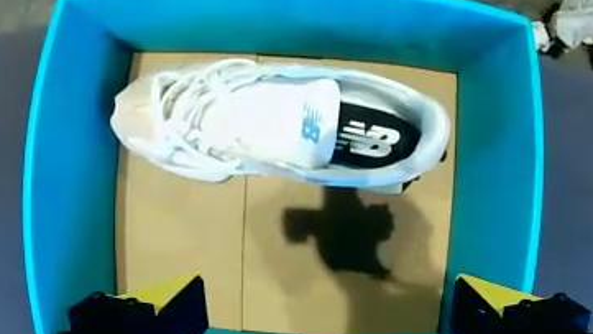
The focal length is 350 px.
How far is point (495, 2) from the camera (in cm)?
122.5
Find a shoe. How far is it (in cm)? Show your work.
Pixel: (214, 120)
Opposite edges: (277, 174), (284, 64)
Span in the image = sqrt((284 - 277)^2 + (174 - 64)^2) = 110 px
Actual span: about 7.8 cm
Distance from the camera = focal length * actual span / span in the image = 350 * 7.8 / 110 = 24.8 cm
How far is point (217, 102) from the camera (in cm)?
24.1
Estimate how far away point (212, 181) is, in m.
0.32
